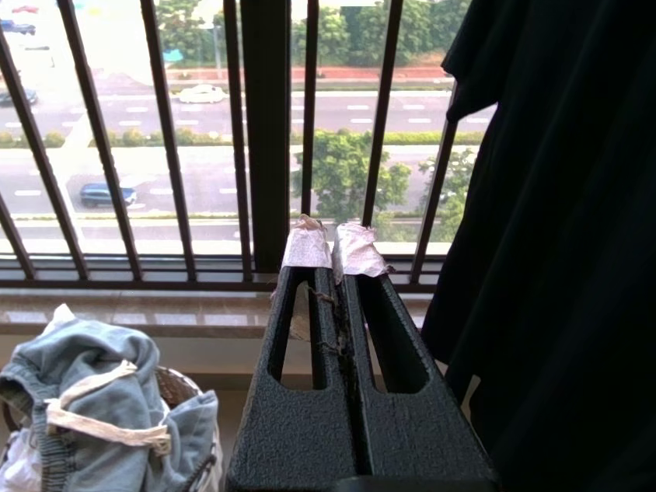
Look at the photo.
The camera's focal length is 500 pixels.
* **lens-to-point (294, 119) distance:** 936 mm
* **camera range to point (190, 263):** 1116 mm
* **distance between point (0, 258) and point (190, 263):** 482 mm
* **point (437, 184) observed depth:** 1011 mm
